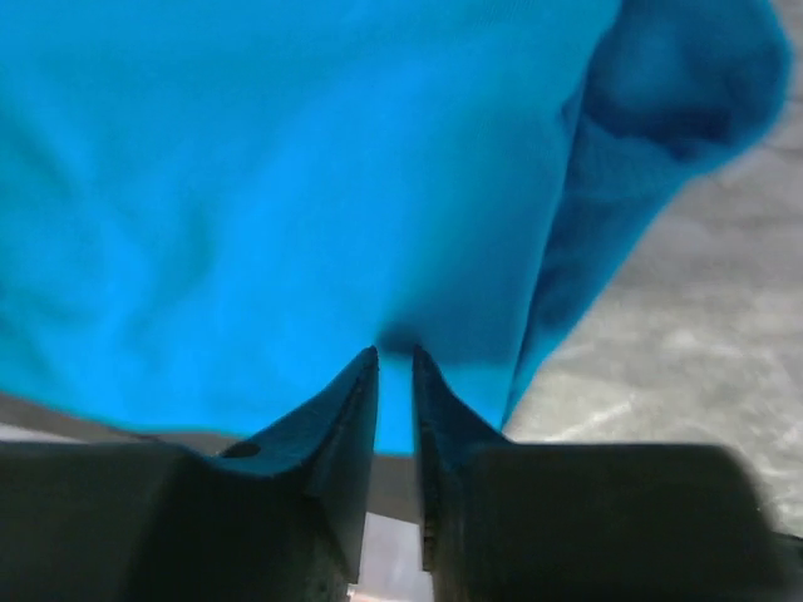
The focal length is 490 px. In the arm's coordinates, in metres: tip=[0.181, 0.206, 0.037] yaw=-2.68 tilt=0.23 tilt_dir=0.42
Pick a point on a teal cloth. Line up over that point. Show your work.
Teal cloth: at (255, 191)
Spot straight below the gripper: (400, 337)
Offset right in the image ≈ -0.040 m
Offset up in the image ≈ 0.046 m
Image right, in the arm's axes = (cos(yaw), sin(yaw)) = (cos(-2.68), sin(-2.68)) = (-0.895, -0.445)
Image up, in the arm's axes = (-sin(yaw), cos(yaw)) = (0.445, -0.895)
Move = offset right × image right + offset up × image up = -0.040 × (-0.895, -0.445) + 0.046 × (0.445, -0.895) = (0.056, -0.023) m
Target = tip + move = (0.181, 0.206) + (0.056, -0.023) = (0.237, 0.183) m
Distance to move = √(0.056² + (-0.023)²) = 0.061 m
Lined up before moving (within 0.02 m)? 0.061 ≥ 0.02, so no
